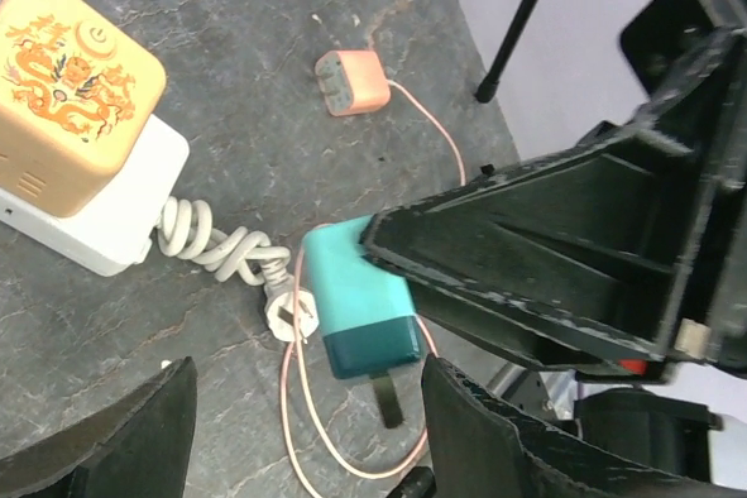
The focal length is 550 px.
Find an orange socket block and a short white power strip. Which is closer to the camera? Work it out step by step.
Orange socket block: pixel (352, 78), depth ≈ 37.9 cm
Short white power strip: pixel (103, 236), depth ≈ 24.1 cm
Compare the depths: 24.1 < 37.9
Answer: short white power strip
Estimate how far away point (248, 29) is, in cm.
36.1
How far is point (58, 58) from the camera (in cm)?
18.2
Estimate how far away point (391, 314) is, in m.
0.152
